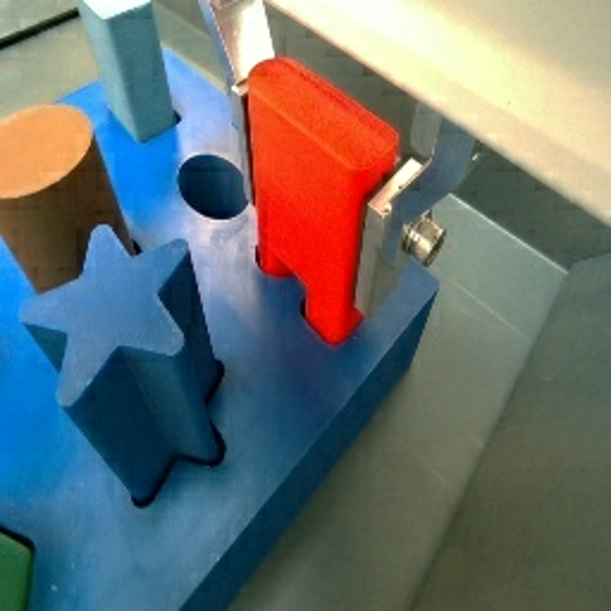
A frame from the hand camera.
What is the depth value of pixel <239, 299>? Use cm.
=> 15.9cm
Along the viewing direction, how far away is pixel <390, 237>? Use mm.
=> 107mm
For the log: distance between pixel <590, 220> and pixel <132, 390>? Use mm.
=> 255mm
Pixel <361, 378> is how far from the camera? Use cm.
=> 14.3cm
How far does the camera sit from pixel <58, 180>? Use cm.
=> 11.8cm
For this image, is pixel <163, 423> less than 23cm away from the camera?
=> yes
